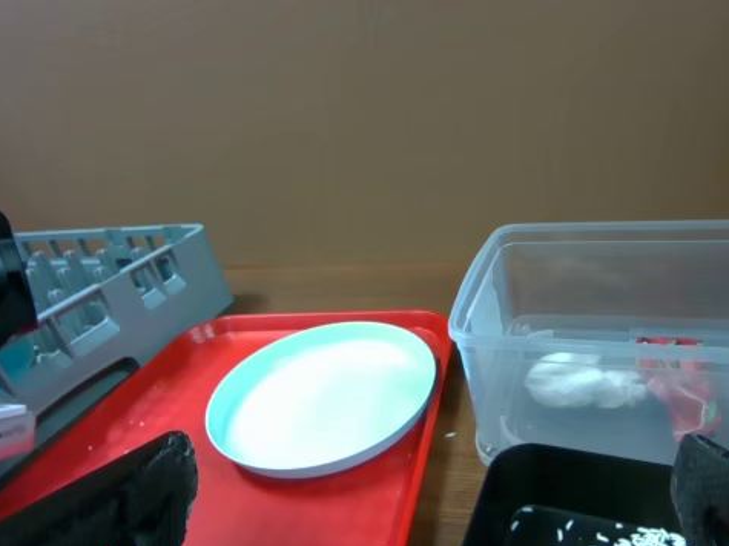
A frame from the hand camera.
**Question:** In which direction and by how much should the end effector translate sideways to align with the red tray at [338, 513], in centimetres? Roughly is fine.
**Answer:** left 6 centimetres

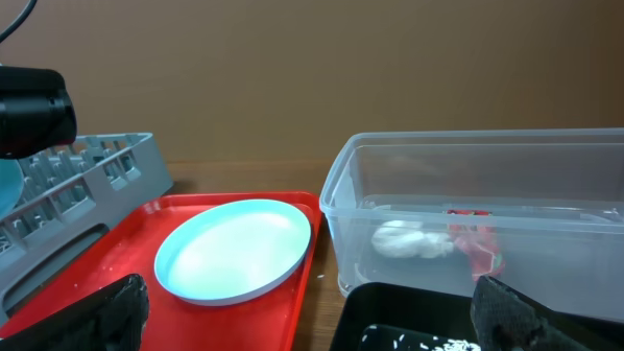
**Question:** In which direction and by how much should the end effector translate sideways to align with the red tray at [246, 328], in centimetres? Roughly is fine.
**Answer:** left 6 centimetres

